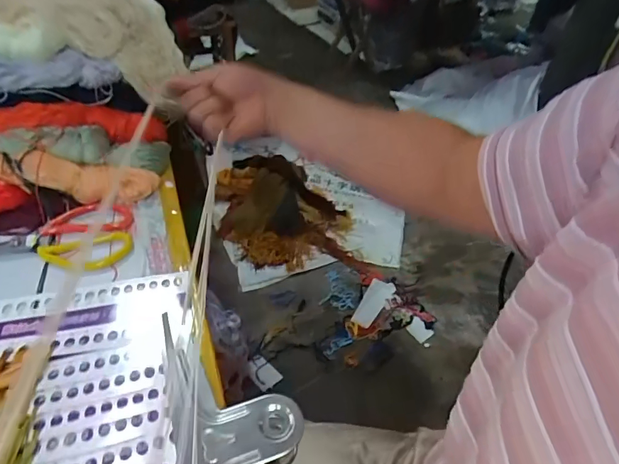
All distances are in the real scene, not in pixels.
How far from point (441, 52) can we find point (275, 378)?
200.1cm

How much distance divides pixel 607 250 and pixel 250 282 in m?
1.065

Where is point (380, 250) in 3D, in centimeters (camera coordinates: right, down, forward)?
(22.6, 5.8, 135.8)

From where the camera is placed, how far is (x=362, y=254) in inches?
52.73

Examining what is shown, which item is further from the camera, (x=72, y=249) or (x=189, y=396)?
(x=72, y=249)

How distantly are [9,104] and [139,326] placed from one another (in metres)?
0.356

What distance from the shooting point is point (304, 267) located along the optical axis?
129.8 centimetres

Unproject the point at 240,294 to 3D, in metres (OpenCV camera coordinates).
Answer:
(-0.195, 0.176, 1.202)

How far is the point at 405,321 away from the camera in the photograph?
3.878 ft

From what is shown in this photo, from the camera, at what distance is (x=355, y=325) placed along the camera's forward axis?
1.159m

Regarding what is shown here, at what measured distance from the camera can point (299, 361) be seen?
42.43 inches

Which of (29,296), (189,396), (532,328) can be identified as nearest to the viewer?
(532,328)

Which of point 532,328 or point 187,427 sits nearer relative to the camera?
point 532,328

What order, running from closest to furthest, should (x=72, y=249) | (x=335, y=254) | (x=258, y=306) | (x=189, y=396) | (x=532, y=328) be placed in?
(x=532, y=328), (x=189, y=396), (x=72, y=249), (x=258, y=306), (x=335, y=254)

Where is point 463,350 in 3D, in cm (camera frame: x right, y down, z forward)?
(39.8, 30.7, 110.9)

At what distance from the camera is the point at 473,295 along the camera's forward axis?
126.6 centimetres

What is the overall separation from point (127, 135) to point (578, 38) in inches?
54.50

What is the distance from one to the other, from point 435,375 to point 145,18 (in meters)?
0.985

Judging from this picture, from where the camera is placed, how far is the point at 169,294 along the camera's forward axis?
468 millimetres

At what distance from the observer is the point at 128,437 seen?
361mm

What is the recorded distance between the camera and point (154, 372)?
40.3 cm

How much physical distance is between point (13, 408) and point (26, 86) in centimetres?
40.9

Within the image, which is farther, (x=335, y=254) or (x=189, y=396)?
(x=335, y=254)
